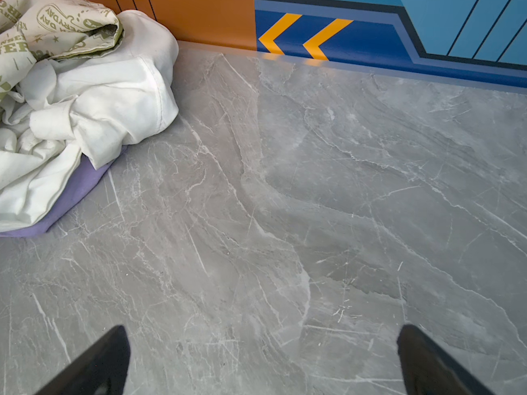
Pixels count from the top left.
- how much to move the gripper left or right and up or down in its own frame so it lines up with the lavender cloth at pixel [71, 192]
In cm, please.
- 23.8 cm left / 7.6 cm down.
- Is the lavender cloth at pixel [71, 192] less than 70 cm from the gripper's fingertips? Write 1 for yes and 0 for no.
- 1
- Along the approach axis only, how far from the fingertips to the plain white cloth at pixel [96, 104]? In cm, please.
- 28.3 cm.
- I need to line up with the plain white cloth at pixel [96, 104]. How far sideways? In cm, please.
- 20.3 cm left.
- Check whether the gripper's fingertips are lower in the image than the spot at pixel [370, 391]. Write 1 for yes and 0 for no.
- 0.
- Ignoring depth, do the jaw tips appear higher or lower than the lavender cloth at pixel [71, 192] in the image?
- Lower.
